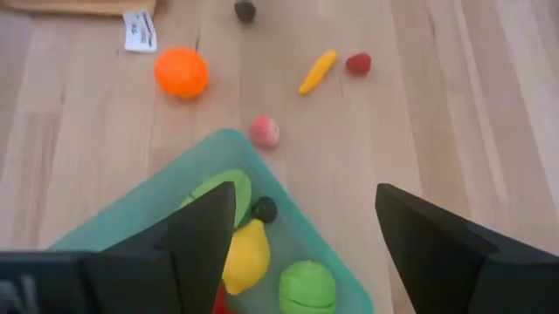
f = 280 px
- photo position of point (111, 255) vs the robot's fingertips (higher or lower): lower
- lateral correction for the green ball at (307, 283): right
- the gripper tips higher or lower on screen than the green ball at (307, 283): higher
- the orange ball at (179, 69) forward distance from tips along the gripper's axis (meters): 0.193
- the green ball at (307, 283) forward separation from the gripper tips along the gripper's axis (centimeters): 7.7
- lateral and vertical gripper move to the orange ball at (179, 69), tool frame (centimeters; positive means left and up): [10.9, 3.7]
